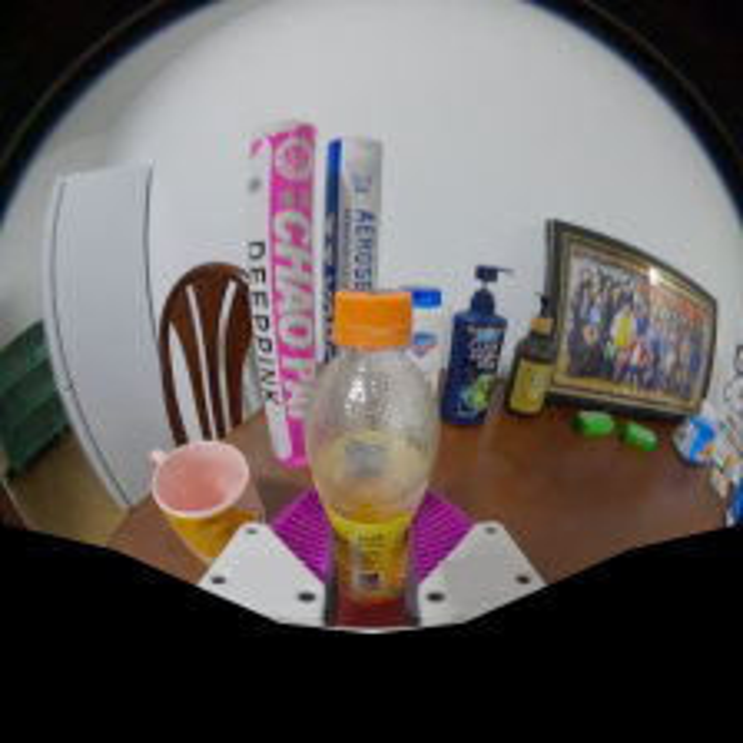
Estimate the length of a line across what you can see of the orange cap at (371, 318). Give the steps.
True size ≈ 1.6 cm
Endpoints: (371, 293), (371, 346)
Apparent size = 346 − 293 = 53 px
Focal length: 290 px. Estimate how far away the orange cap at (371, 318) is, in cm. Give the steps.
Depth = focal length × true size / apparent size = 290 × 1.6 / 53 = 8.8 cm
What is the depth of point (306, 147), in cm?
20.5
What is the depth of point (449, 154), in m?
0.461
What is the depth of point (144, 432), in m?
1.014
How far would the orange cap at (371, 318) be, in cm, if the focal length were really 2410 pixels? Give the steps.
Depth = focal length × true size / apparent size = 2410 × 1.6 / 53 = 72.8 cm
